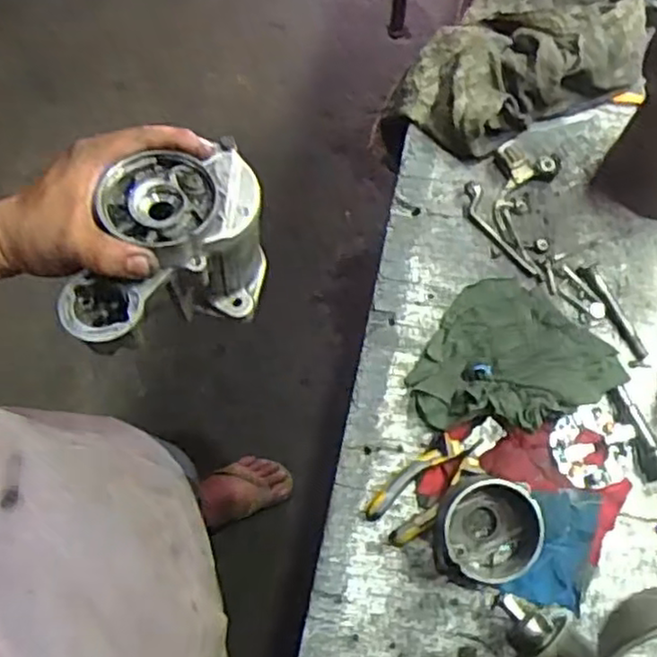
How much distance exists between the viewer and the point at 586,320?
2.276ft

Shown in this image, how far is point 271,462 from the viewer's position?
4.976 feet

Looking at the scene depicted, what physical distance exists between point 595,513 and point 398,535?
176mm

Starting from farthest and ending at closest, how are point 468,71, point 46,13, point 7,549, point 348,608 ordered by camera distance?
1. point 46,13
2. point 468,71
3. point 348,608
4. point 7,549

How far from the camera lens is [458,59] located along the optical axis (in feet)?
2.432

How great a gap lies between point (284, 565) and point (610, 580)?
0.998m

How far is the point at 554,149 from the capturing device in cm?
75.5

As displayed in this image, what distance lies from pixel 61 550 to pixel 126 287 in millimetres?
183

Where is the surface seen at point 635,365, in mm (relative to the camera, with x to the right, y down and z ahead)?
(294, 36, 673)

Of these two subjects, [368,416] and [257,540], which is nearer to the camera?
[368,416]

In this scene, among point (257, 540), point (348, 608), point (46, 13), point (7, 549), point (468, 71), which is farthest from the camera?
point (46, 13)

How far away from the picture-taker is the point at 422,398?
0.656m

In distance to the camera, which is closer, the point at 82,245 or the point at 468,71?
the point at 82,245

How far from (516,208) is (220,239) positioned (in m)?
0.370

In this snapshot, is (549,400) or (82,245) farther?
(549,400)

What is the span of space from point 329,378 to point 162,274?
45.72 inches

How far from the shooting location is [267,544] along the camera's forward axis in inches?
60.32

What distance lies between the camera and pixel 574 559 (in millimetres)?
617

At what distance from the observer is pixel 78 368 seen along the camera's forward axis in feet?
5.082

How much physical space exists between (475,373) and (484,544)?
152mm

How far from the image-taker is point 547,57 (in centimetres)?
72.1

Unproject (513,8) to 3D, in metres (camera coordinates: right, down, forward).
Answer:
(0.208, -0.359, 0.787)

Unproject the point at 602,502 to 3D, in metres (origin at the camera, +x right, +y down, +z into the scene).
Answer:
(0.245, 0.155, 0.627)
